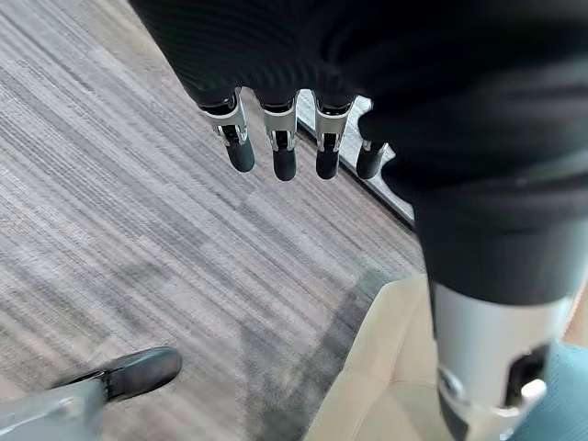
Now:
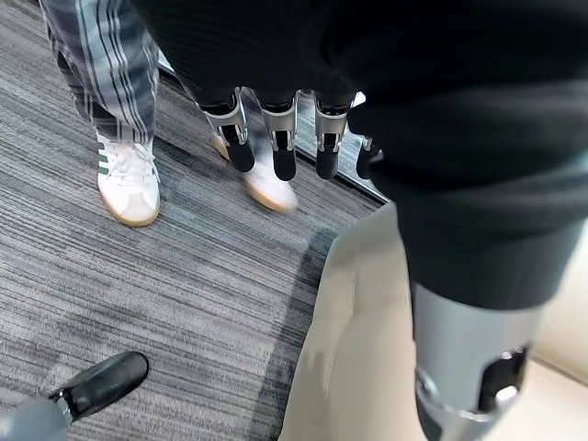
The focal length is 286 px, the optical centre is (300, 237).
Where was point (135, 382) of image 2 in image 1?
[165, 379]
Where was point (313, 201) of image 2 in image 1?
[371, 238]
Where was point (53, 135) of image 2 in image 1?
[154, 135]
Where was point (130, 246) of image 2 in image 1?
[193, 248]
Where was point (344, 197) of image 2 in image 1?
[404, 241]
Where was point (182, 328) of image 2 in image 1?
[219, 337]
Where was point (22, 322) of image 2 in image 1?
[88, 296]
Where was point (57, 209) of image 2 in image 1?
[142, 201]
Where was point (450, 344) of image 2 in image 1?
on the gripper
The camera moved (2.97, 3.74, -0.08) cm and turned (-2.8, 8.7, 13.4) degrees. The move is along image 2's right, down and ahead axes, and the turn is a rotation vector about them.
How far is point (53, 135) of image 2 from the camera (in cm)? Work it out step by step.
Same point in image 1: (154, 135)
Lens distortion: small
With the camera's turn undone = (154, 135) rotated by (2.8, -8.7, -13.4) degrees = (66, 154)
Disparity in y = 154 - 135 = 19 px
Pixels from centre = 154 - 237 = -83 px
Depth = (focal length · move down - pixels from centre · move ahead) / disparity = (286 · 3.74 - (-83) · (-0.08)) / 19 = (1069.64 - 6.64) / 19 = 1063 / 19 = 55.9 cm
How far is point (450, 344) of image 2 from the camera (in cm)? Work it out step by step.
Same point in image 1: it moves with the camera, so can't triangulate
Depth ≈ 7.0 cm
